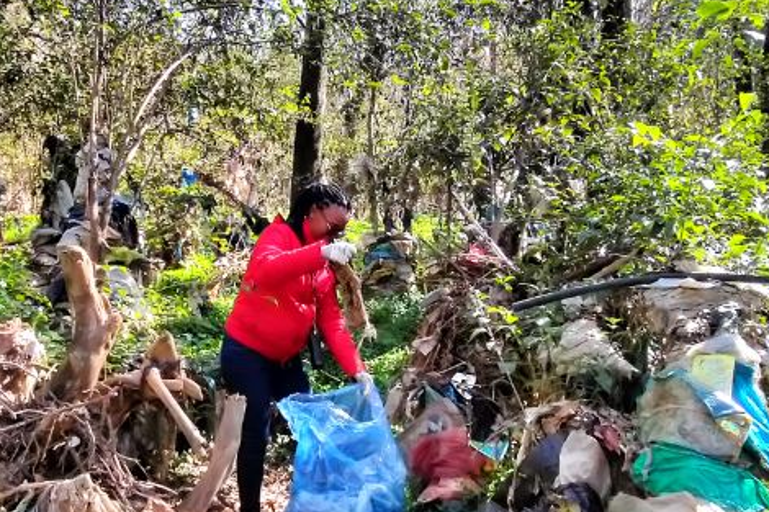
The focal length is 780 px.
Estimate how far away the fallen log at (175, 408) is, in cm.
345.5
